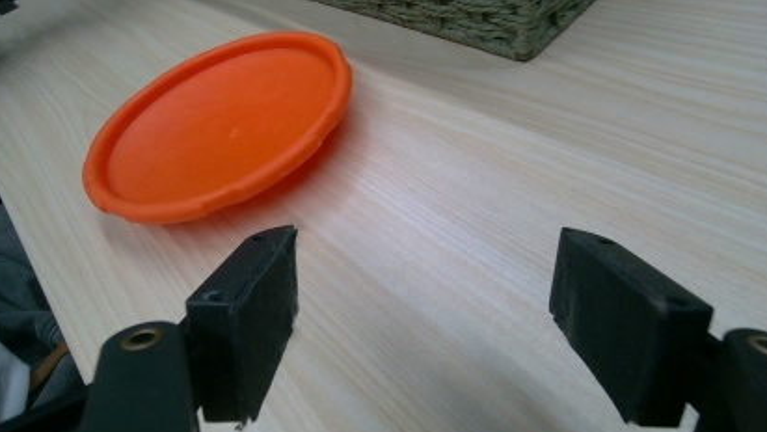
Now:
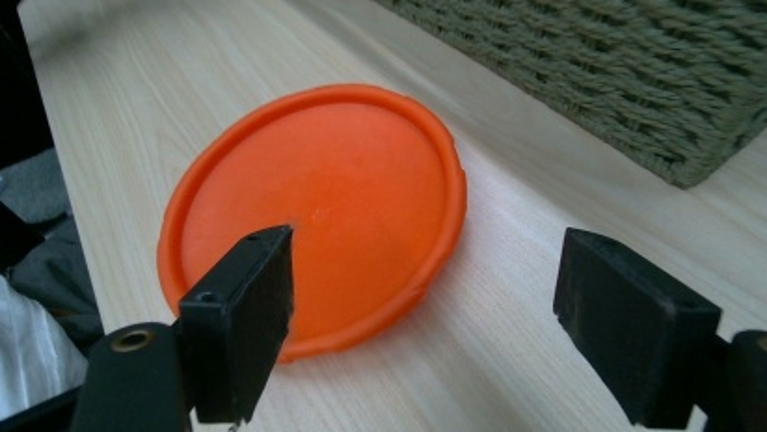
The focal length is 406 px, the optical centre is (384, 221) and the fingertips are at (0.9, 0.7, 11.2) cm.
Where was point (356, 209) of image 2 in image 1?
[267, 121]
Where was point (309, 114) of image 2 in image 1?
[222, 65]
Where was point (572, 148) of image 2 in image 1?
[441, 53]
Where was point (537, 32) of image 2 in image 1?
out of view
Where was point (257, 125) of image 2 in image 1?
[175, 82]
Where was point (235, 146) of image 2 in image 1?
[154, 100]
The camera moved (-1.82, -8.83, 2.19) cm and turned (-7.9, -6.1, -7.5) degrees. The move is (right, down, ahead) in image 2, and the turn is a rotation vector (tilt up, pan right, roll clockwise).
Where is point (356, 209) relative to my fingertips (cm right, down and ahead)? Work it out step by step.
In image 1: (267, 121)
Lens distortion: small
Without the rotation = (267, 121) rotated by (7.9, 6.1, 7.5) degrees = (326, 50)
Parallax in y = 50 - 209 = -159 px
Pixels from centre = 50 - 221 = -171 px
Depth = (focal length * move down - pixels from centre * move ahead) / parallax = (406 * (-8.83) - (-171) * 2.19) / (-159) = (-3584.98 - (-374.49)) / (-159) = -3210.49 / (-159) = 20.2 cm
Right of the camera = (x - centre x) * depth / focal length = (356 - 384) * 20.2 / 406 = -1.4 cm
Down from the camera = (y - centre y) * depth / focal length = (209 - 221) * 20.2 / 406 = -0.6 cm
From the fingertips = (right, down, depth) - fingertips = (-1.4, -0.6, 20.2) - (0.9, 0.7, 11.2) = (-2.3, -1.3, 9.0) cm
Between the fingers? no
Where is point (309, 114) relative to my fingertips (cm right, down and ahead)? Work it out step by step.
In image 1: (222, 65)
Lens distortion: small
Without the rotation = (222, 65) rotated by (7.9, 6.1, 7.5) degrees = (287, -15)
Parallax in y = -15 - 114 = -129 px
Pixels from centre = -15 - 221 = -236 px
Depth = (focal length * move down - pixels from centre * move ahead) / parallax = (406 * (-8.83) - (-236) * 2.19) / (-129) = (-3584.98 - (-516.84)) / (-129) = -3068.14 / (-129) = 23.8 cm
Right of the camera = (x - centre x) * depth / focal length = (309 - 384) * 23.8 / 406 = -4.4 cm
Down from the camera = (y - centre y) * depth / focal length = (114 - 221) * 23.8 / 406 = -6.3 cm
From the fingertips = (right, down, depth) - fingertips = (-4.4, -6.3, 23.8) - (0.9, 0.7, 11.2) = (-5.3, -7.0, 12.6) cm
Between the fingers? no
